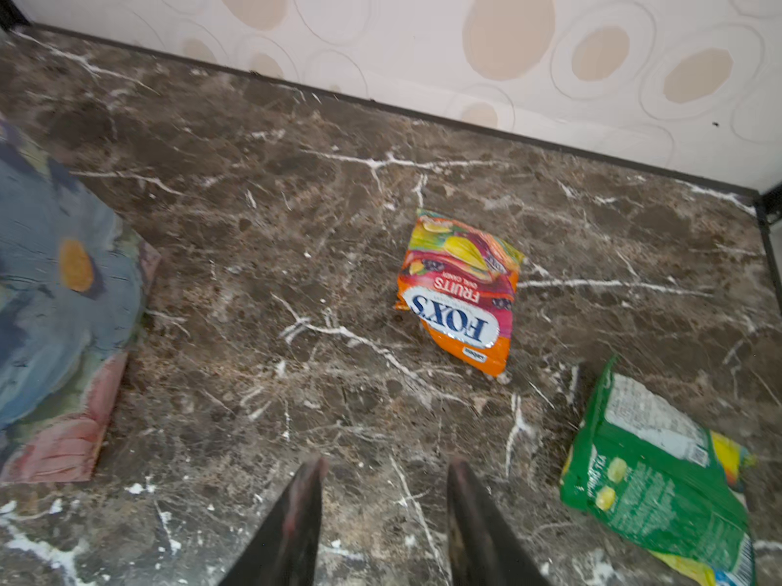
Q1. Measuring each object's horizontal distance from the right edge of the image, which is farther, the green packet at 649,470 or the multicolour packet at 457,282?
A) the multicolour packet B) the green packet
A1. A

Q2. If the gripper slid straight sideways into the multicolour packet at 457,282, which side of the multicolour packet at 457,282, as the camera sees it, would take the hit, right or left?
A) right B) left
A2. B

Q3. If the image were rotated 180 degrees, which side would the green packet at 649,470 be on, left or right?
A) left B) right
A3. A

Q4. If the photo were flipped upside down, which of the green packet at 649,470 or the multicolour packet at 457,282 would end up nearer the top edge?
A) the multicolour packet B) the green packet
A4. B

